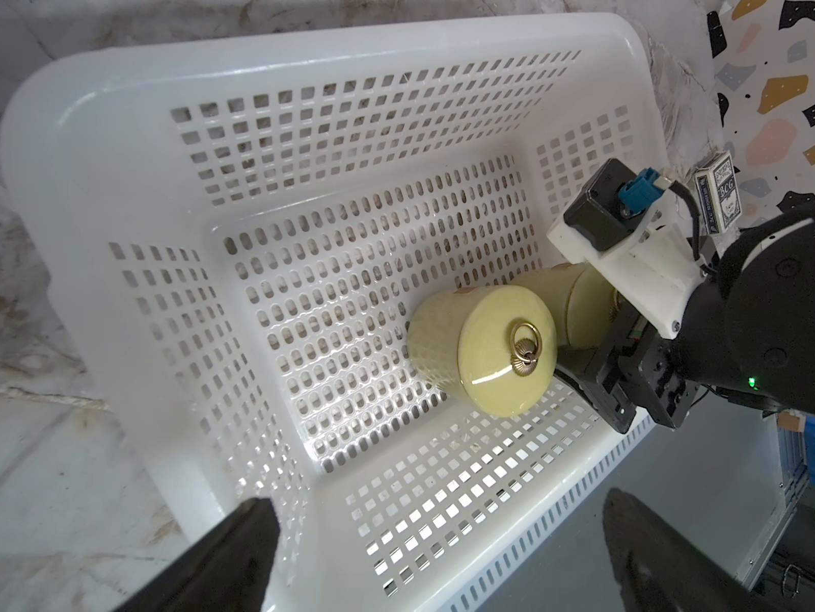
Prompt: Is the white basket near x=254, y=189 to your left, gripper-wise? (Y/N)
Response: Y

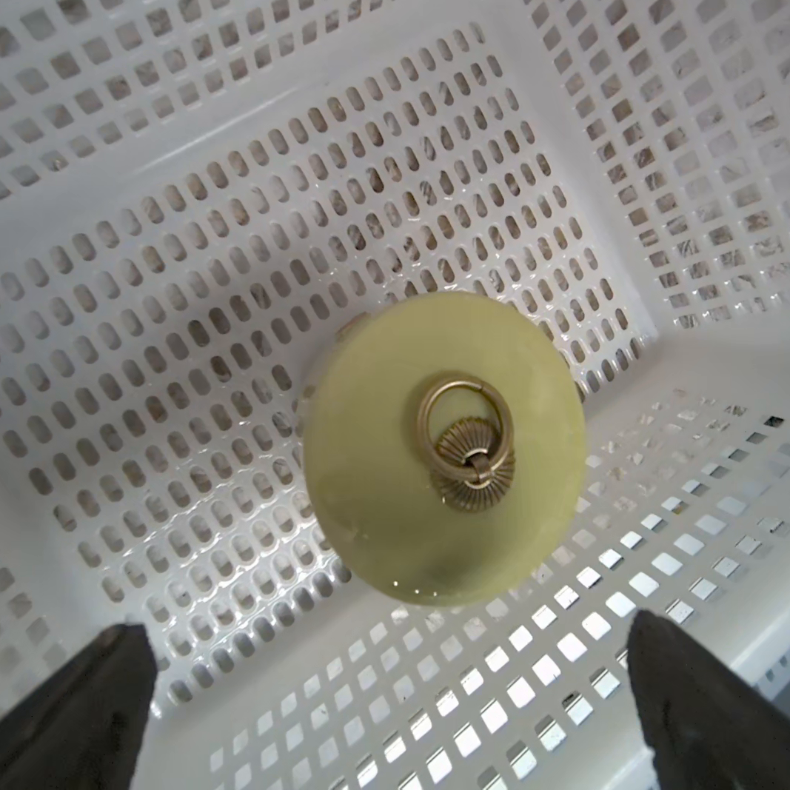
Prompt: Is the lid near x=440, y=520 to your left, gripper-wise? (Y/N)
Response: N

